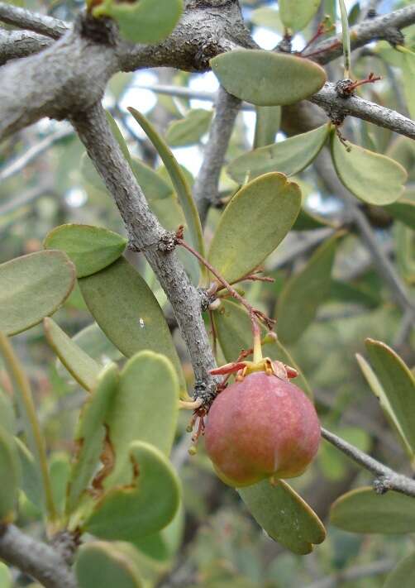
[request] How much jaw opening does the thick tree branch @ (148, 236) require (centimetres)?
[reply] 0.5 cm or so.
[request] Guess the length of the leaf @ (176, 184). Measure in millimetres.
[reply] Maybe 32 mm.
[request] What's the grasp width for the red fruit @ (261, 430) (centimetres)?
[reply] I'd say 1.7 cm.
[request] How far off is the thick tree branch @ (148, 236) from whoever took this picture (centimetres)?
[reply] Maybe 17.5 cm.
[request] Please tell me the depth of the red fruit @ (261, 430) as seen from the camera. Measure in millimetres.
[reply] 156 mm, roughly.
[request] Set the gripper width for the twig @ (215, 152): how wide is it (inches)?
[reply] It measures about 0.2 in.
